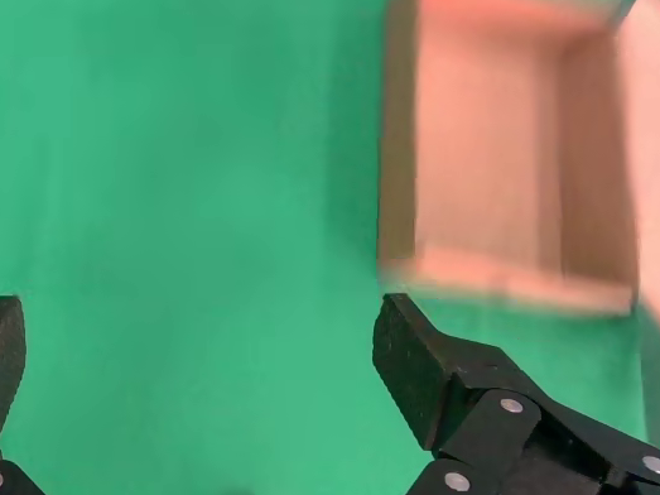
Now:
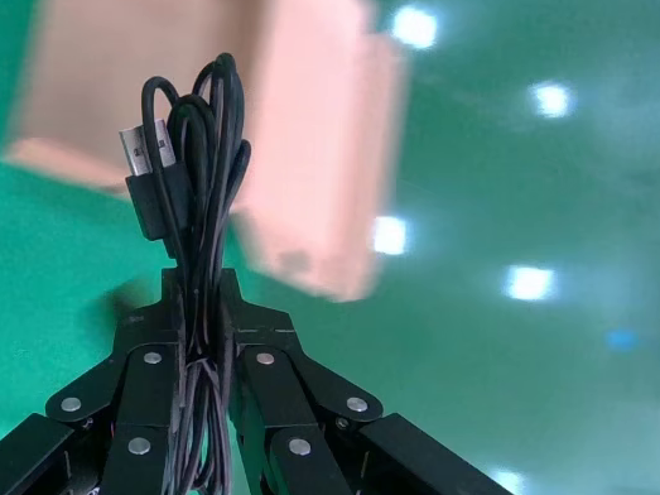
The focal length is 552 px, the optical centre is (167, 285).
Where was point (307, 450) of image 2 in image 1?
on the gripper
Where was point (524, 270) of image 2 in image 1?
out of view
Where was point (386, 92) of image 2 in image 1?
out of view
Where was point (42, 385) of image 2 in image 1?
out of view
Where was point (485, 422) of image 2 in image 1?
out of view
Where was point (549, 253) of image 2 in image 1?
out of view
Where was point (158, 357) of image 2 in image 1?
on the gripper
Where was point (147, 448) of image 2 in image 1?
on the gripper
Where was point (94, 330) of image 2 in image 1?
hidden
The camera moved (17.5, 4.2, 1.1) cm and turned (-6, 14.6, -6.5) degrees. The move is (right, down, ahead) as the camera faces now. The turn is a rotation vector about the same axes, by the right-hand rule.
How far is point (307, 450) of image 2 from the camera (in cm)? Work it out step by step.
In image 1: it moves with the camera, so can't triangulate
Depth by eye ≈ 8.7 cm
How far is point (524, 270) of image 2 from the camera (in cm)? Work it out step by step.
In image 1: out of view, so can't triangulate
Depth by eye ≈ 71.8 cm
